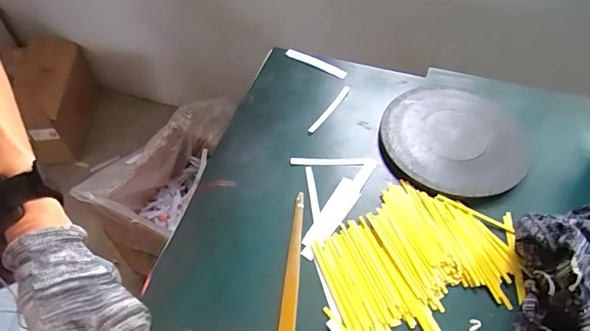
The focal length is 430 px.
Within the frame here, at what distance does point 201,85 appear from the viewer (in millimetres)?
1478

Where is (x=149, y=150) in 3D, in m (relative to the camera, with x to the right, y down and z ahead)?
(-0.344, -0.036, 1.003)

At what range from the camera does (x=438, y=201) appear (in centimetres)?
52.4

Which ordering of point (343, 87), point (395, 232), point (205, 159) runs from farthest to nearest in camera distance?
point (205, 159) → point (343, 87) → point (395, 232)

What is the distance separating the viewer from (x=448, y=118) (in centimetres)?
60.4

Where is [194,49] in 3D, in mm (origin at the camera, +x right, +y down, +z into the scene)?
(-332, -383, 1401)

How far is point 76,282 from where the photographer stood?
26.9 cm

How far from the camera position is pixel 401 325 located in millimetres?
440

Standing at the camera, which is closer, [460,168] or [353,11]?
[460,168]

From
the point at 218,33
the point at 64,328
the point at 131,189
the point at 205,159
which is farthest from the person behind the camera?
the point at 218,33

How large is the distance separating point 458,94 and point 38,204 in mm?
569

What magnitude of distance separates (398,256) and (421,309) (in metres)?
0.062

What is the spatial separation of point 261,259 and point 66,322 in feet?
0.869

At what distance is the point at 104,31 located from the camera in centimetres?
144.0

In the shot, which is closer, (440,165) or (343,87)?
(440,165)

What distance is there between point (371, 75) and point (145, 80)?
1.101m

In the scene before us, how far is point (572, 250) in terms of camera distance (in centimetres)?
41.5

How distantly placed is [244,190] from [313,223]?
3.80 inches

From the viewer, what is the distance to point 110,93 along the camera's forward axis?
1.581m

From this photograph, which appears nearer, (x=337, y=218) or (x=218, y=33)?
(x=337, y=218)

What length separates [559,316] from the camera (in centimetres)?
43.4

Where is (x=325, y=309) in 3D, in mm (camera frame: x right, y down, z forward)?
(32, 151, 447)

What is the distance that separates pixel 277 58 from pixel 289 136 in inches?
6.21
